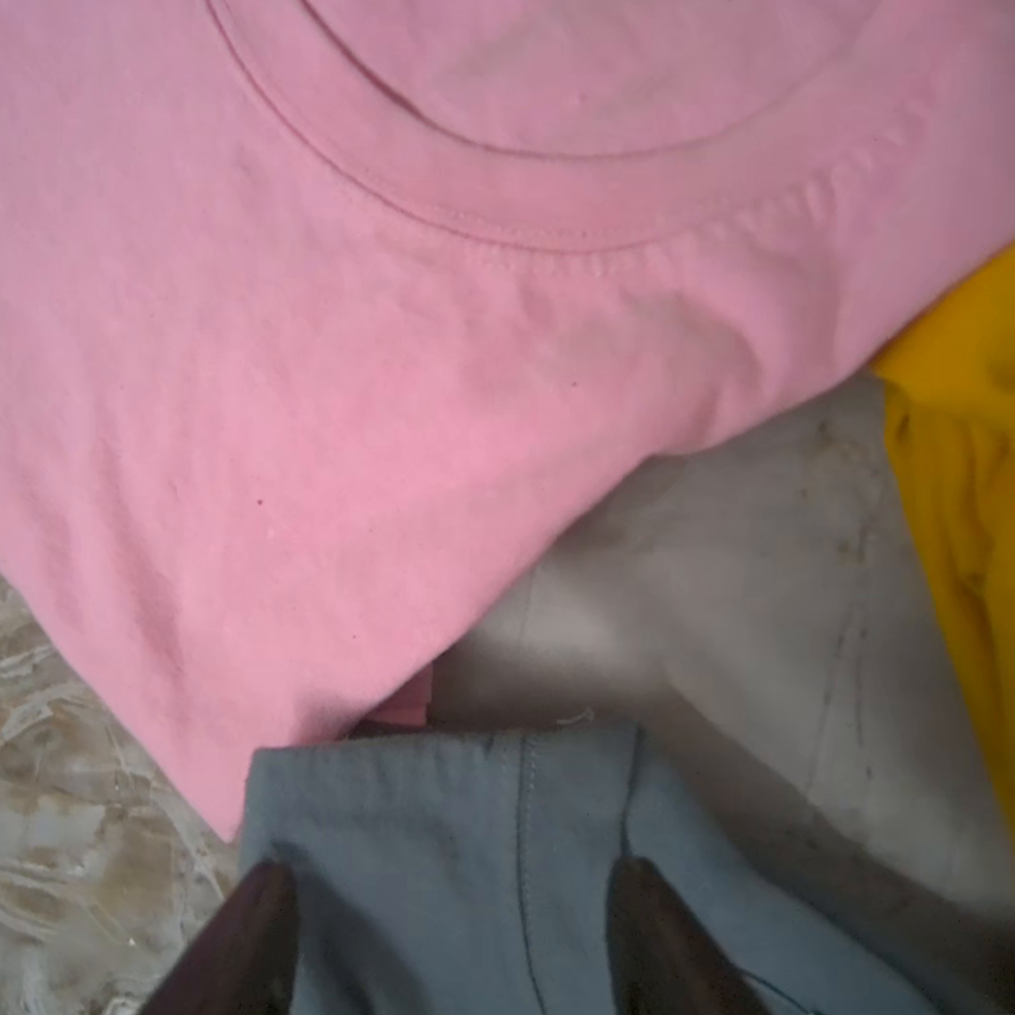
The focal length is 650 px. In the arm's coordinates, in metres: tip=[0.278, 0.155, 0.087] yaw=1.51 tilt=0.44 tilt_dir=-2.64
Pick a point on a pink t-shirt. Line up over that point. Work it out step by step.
Pink t-shirt: at (272, 261)
Going straight down, the gripper lands at: (513, 749)
Gap right in the picture ≈ -0.058 m
Gap up in the picture ≈ 0.102 m
Picture right, in the arm's axes = (cos(yaw), sin(yaw)) = (cos(1.51), sin(1.51)) = (0.061, 0.998)
Picture up, in the arm's axes = (-sin(yaw), cos(yaw)) = (-0.998, 0.061)
Move = gap right × picture right + gap up × picture up = -0.058 × (0.061, 0.998) + 0.102 × (-0.998, 0.061) = (-0.105, -0.052) m
Target = tip + move = (0.278, 0.155) + (-0.105, -0.052) = (0.173, 0.103) m
Distance to move = √((-0.105)² + (-0.052)²) = 0.117 m
Already lined up (within 0.02 m)? 0.117 ≥ 0.02, so no
